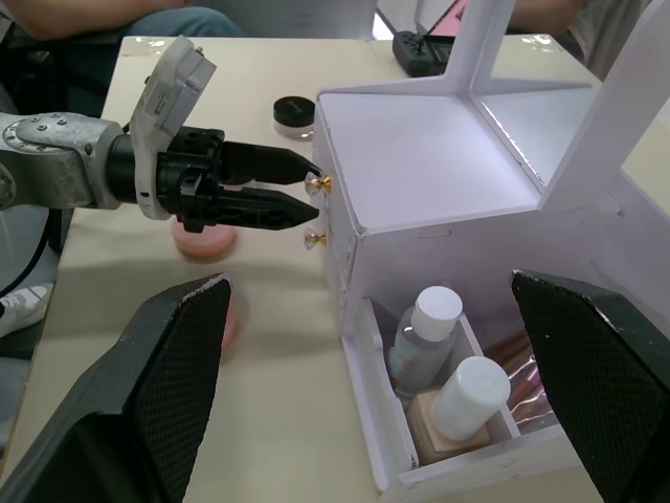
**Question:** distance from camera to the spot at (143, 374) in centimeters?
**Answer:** 6 cm.

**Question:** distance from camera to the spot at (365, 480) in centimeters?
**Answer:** 25 cm.

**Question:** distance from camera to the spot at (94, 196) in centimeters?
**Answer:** 28 cm.

